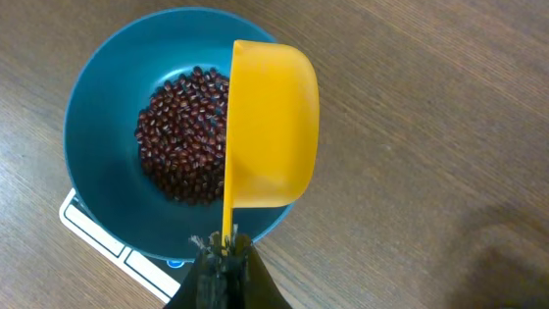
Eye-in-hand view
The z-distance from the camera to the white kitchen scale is 284 millimeters.
